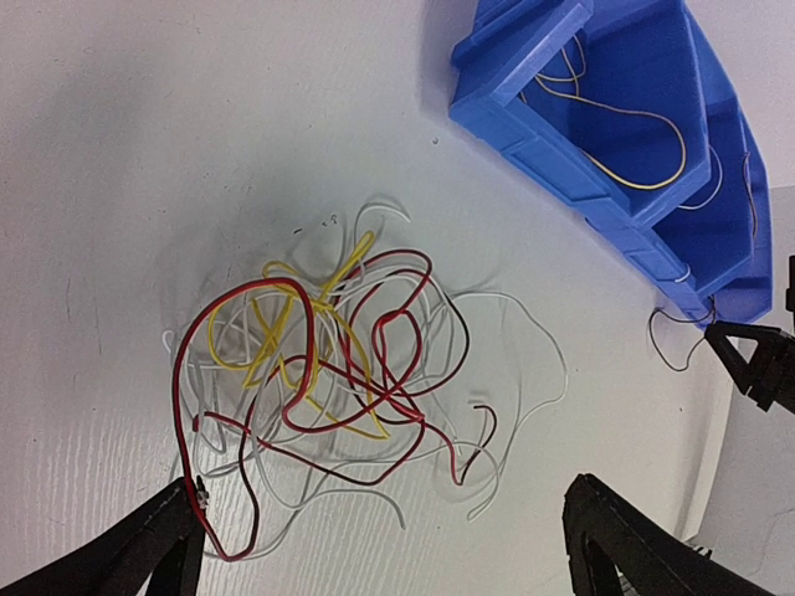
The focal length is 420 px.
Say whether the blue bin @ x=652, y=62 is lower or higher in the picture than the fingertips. higher
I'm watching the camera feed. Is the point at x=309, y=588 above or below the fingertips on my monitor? below
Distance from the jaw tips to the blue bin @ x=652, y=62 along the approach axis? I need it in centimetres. about 25.4 cm
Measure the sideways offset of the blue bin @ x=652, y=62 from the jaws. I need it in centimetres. right 21.7 cm
